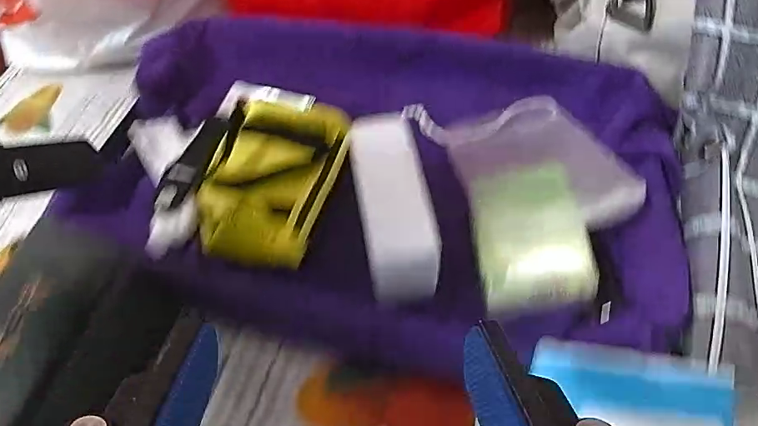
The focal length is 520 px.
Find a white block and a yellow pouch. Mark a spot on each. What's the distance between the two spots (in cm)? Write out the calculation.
White block: pixel (398, 207), depth ~ 22.7 cm
Yellow pouch: pixel (273, 190), depth ~ 28.3 cm
Offset in the image plane ~ 6.3 cm
Depth offset = 28.3 - 22.7 = 5.6 cm
Straight-line distance = sqrt(offset in the image plane**2 + depth offset**2) = sqrt(6.3**2 + 5.6**2) = 8.4 cm
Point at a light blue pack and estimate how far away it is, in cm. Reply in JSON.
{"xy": [640, 398], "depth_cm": 15.2}
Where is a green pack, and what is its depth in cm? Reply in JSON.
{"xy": [535, 240], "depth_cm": 23.2}
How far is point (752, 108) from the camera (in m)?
0.217
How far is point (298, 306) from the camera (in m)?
0.223
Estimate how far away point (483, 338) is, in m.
0.101
